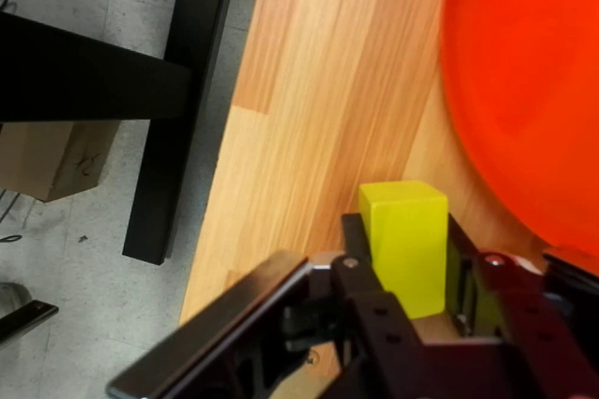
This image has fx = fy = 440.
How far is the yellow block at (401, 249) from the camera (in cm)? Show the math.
Real size ≈ 2.6 cm
Edges: (371, 252), (445, 247)
Apparent size = √((445 - 371)² + (252 - 247)²) = 74 px
Depth = focal length × real size / apparent size = 440 × 2.6 / 74 = 15.5 cm
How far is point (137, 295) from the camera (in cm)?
81.6
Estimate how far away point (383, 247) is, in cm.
14.9
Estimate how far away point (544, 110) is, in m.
0.174
